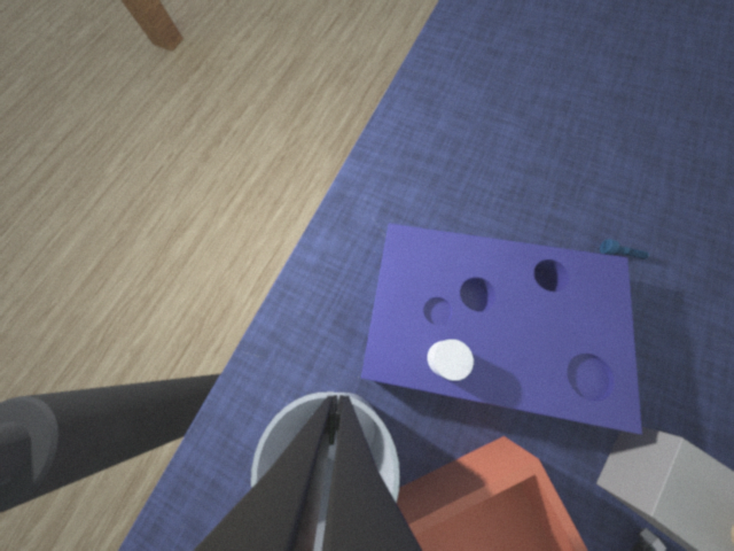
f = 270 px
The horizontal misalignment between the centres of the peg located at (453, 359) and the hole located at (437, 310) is 39 mm.
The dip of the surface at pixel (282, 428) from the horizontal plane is 82°.
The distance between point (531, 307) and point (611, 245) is 121 mm.
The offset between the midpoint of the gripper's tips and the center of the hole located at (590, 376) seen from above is 182 mm.
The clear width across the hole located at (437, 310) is 24 mm.
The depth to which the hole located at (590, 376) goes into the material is 5 mm.
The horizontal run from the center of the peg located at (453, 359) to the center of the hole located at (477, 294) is 62 mm.
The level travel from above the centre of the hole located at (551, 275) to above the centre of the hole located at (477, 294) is 66 mm.
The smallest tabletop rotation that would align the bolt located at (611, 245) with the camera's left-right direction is 17°.
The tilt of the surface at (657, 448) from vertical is 0°.
